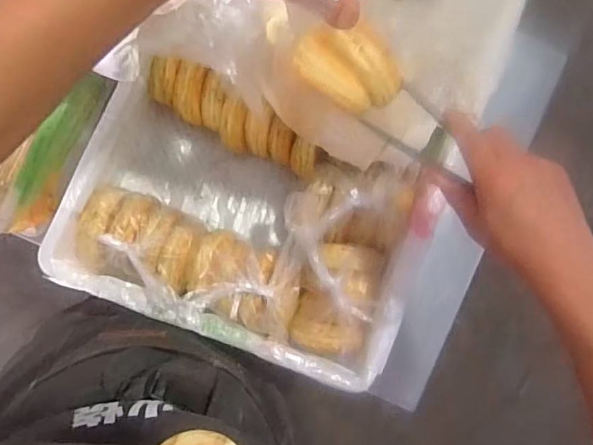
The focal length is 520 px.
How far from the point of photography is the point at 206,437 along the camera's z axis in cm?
38.1

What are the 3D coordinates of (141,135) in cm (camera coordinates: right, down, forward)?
(-21.2, -11.9, 72.6)

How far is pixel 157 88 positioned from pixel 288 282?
0.290 metres

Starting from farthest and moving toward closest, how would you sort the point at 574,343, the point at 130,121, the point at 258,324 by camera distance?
the point at 130,121 > the point at 258,324 > the point at 574,343

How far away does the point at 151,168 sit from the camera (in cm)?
72.5

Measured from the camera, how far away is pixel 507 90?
2.679 ft

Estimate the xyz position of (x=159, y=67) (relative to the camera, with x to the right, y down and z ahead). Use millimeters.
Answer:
(-167, -188, 647)

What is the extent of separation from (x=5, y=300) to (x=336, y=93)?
148.6cm

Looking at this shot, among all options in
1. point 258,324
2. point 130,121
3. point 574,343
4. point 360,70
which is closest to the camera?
point 574,343

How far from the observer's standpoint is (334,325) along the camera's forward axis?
0.615 meters

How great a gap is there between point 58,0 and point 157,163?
0.435 meters

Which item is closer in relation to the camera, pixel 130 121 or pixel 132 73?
pixel 132 73

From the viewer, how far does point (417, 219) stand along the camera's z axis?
64.7 centimetres

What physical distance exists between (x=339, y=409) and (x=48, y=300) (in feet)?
3.193

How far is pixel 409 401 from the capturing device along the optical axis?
73.4 cm

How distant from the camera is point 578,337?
391 mm

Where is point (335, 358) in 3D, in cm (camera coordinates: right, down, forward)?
(4.8, 17.0, 63.6)

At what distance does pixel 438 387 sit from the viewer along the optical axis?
1694mm

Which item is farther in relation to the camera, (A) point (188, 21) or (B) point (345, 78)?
(A) point (188, 21)

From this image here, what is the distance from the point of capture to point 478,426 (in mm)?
1629

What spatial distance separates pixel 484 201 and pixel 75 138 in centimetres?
53.0

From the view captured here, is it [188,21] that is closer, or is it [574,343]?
[574,343]

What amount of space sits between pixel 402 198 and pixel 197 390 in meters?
0.349
